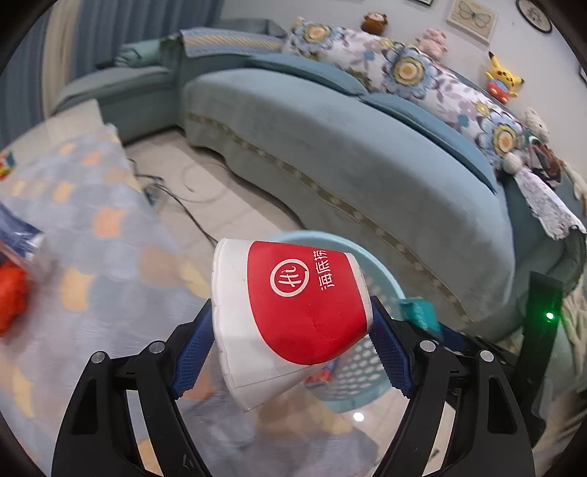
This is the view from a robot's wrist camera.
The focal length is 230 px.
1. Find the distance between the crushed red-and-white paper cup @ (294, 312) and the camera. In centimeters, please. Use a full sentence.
The z-distance from the camera to the crushed red-and-white paper cup @ (294, 312) is 10.2 centimeters.
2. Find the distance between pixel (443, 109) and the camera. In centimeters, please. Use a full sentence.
The z-distance from the camera to pixel (443, 109) is 71.3 centimeters.
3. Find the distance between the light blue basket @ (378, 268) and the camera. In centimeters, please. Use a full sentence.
The z-distance from the camera to the light blue basket @ (378, 268) is 35.9 centimeters.
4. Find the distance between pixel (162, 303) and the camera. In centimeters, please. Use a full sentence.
The z-distance from the camera to pixel (162, 303) is 16.4 centimeters.
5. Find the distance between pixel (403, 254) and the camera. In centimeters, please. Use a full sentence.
The z-distance from the camera to pixel (403, 254) is 63.9 centimeters.
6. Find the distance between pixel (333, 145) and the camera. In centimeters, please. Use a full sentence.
The z-distance from the camera to pixel (333, 145) is 59.0 centimeters.
